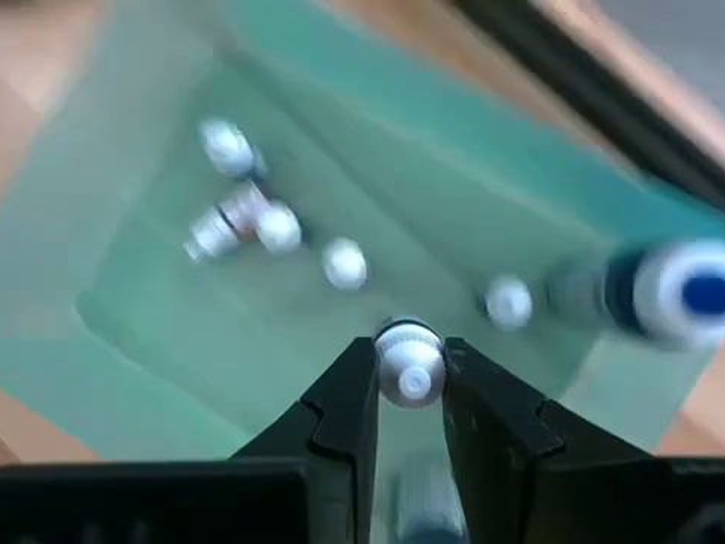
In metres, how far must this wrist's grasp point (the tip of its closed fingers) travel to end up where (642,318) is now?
0.086

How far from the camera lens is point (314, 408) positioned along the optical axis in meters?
0.071

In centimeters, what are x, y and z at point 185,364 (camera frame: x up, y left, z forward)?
(-4.8, 9.1, 24.9)

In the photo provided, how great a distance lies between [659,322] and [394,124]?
153 millimetres

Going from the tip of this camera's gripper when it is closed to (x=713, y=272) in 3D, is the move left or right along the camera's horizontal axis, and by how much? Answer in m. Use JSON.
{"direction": "right", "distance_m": 0.086}

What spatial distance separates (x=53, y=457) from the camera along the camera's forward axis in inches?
9.94

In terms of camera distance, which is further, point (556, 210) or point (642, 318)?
point (556, 210)

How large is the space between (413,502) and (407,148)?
0.165 m

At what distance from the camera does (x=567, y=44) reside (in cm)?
22.4

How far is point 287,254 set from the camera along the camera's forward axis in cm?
24.7

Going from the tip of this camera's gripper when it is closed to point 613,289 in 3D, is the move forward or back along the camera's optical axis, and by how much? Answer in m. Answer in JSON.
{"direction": "forward", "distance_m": 0.054}

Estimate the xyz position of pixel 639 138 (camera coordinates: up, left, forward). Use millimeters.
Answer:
(61, -126, 221)

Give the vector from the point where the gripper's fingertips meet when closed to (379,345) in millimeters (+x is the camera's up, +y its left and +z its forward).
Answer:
(3, 6, -1)

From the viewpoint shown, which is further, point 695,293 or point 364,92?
point 364,92

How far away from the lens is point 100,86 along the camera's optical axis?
0.259 m

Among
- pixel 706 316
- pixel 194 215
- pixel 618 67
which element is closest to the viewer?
pixel 706 316

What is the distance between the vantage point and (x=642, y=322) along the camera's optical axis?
0.150 meters

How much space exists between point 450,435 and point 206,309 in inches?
7.26

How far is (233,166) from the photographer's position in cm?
21.9

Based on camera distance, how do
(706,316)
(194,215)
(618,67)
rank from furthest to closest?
(194,215), (618,67), (706,316)

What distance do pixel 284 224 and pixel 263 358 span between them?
7.6cm

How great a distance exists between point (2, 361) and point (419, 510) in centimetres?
22.8

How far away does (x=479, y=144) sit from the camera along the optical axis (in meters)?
0.241

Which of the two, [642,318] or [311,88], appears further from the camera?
[311,88]

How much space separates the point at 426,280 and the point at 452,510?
0.337 ft

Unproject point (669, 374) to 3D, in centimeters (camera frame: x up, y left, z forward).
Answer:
(-4.8, -14.5, 22.9)

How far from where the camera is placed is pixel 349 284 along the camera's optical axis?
0.693ft
